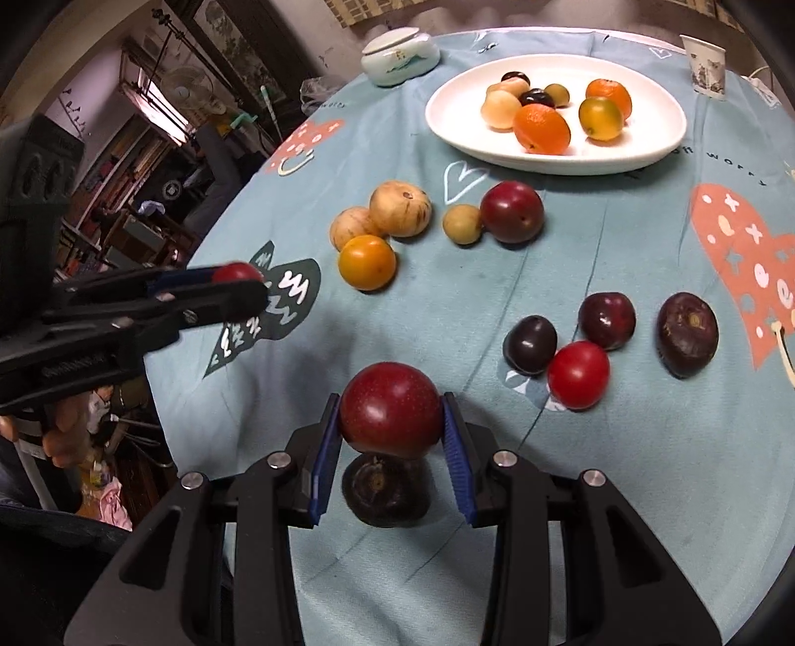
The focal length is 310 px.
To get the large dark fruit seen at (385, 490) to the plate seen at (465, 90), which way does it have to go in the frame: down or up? Up
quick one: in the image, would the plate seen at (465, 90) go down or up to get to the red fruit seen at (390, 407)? Down
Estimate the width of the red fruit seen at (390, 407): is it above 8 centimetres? No
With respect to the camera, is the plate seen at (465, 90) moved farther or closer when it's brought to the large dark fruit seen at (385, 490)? Closer
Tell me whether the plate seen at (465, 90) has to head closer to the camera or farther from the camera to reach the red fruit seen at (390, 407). Closer
